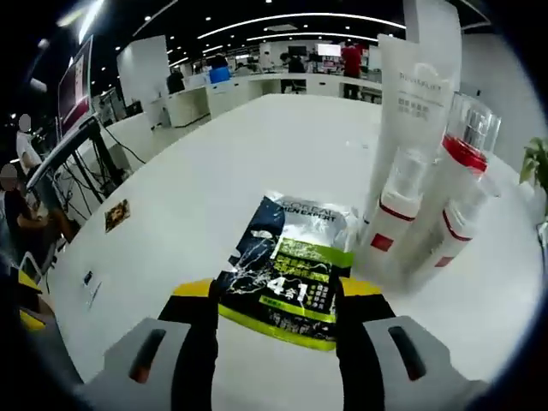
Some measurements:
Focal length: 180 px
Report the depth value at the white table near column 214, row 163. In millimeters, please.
319 mm
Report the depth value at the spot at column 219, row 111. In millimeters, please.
2558 mm
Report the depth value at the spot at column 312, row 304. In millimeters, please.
133 mm
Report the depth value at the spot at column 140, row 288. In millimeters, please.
144 mm
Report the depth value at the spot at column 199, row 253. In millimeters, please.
181 mm
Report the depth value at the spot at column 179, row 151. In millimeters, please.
391 mm
